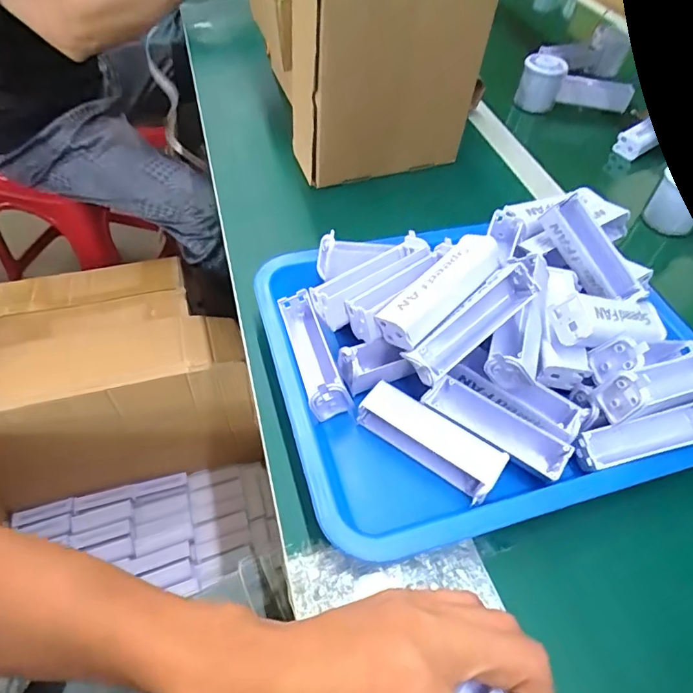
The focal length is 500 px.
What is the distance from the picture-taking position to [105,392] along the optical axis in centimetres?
75.2

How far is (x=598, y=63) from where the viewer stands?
2.753ft

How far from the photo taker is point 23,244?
1301 millimetres

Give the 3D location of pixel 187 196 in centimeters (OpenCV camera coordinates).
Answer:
(-28.7, -27.2, 90.4)

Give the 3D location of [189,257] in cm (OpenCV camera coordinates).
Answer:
(-33.2, -18.8, 105.5)

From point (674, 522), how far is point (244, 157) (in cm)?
53.9

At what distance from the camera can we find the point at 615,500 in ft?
1.09

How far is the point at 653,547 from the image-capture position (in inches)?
12.62

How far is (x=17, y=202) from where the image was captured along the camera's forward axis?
1077 mm

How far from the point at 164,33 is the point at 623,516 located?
1721 mm

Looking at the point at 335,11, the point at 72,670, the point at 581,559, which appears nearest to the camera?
the point at 72,670

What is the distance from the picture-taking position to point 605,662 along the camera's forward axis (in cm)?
29.9

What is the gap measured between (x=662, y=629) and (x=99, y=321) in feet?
2.90

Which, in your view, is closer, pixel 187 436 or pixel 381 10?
pixel 381 10

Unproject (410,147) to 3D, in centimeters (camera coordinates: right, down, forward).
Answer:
(7.4, -22.8, 57.4)

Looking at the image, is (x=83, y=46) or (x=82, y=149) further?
(x=82, y=149)

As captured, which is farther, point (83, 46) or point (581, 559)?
point (83, 46)

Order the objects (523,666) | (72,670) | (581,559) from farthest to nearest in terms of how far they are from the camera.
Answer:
(581,559)
(72,670)
(523,666)

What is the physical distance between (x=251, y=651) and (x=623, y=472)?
0.817 feet

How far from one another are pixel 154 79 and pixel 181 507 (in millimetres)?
997

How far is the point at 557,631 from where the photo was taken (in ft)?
1.00

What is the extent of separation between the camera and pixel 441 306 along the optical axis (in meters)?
0.34

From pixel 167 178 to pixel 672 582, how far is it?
3.111 feet
